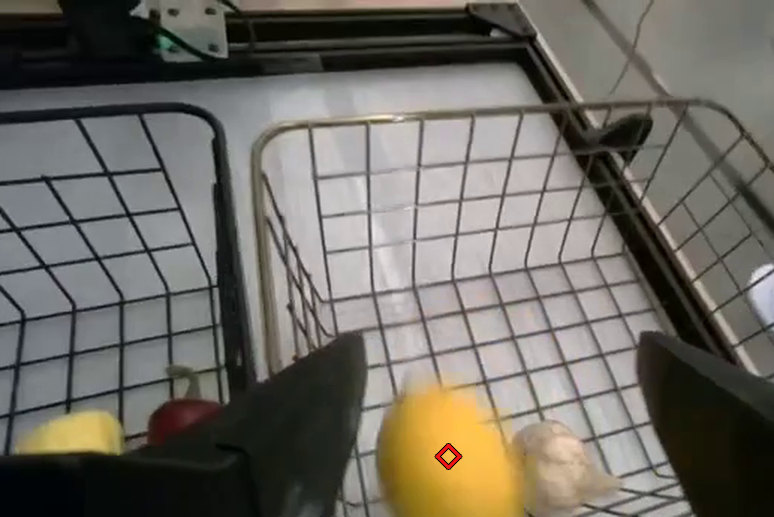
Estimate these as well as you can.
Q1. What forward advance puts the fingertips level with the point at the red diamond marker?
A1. approx. 0.043m

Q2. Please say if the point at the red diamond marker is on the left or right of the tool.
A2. left

